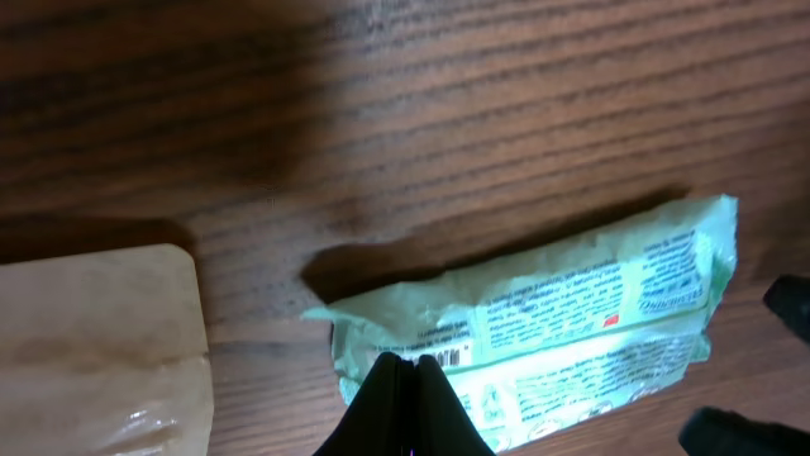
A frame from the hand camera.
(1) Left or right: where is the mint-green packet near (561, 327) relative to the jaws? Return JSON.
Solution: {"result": "right"}
